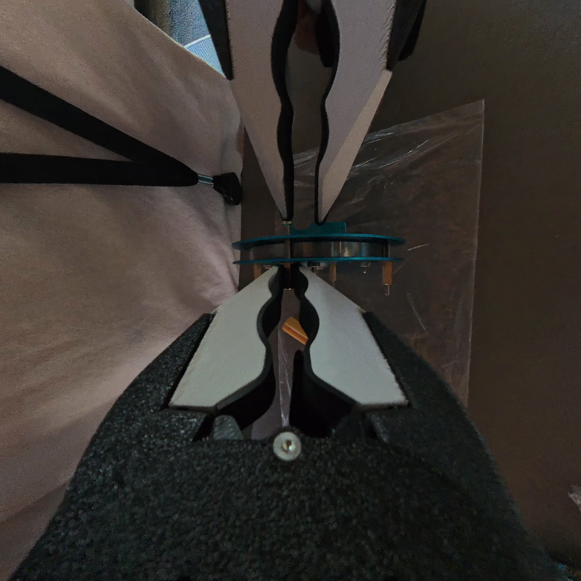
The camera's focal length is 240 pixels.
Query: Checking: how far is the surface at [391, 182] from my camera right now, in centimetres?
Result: It's 20.7 cm away.
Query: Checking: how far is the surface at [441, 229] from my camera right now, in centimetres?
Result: It's 19.4 cm away.
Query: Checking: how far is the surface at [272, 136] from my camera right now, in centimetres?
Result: It's 11.1 cm away.
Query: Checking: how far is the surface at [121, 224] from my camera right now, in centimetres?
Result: It's 18.8 cm away.
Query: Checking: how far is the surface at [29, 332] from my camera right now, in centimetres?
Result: It's 14.6 cm away.
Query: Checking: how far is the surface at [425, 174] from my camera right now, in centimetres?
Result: It's 19.6 cm away.
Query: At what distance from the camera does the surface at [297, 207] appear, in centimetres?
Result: Maybe 24.8 cm.
